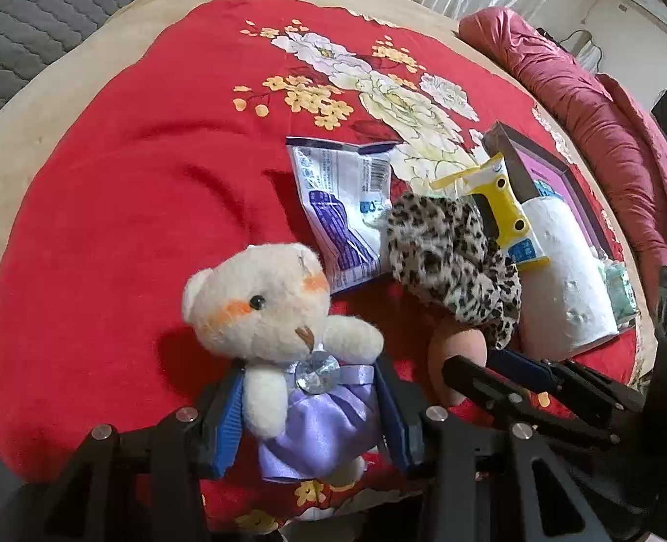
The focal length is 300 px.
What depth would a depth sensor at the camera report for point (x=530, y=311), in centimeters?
18.7

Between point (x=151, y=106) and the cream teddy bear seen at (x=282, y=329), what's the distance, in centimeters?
23.4

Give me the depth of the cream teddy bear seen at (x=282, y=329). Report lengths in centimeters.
9.0

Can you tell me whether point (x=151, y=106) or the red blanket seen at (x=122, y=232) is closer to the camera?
red blanket seen at (x=122, y=232)

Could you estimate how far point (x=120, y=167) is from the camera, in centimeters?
15.7

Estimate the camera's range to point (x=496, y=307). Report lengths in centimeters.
15.3

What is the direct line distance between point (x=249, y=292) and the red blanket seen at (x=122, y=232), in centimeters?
10.7

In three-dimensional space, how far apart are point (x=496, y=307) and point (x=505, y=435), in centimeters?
10.0

